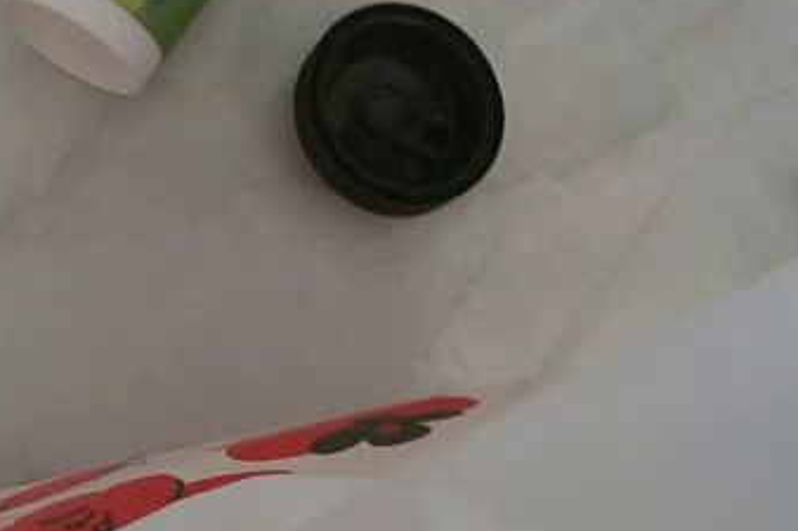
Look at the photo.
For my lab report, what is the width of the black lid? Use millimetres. 88 mm
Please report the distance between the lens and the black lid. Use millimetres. 406 mm
